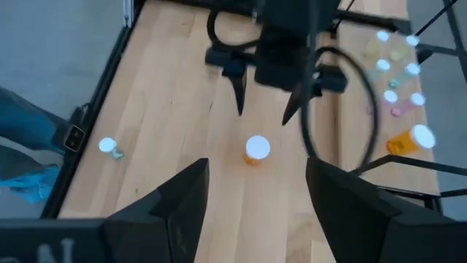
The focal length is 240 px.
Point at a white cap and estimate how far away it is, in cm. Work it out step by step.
Location: (258, 146)
Edge pixels: (246, 147), (270, 147)
Size in the image = 270 - 246 = 24 px
Real size ≈ 4.5 cm
Depth = focal length · real size / size in the image = 240 · 4.5 / 24 = 45.0 cm
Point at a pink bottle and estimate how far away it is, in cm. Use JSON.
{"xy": [412, 102], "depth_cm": 46.1}
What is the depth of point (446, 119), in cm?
153.7
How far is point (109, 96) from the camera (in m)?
0.524
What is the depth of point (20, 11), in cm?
153.4
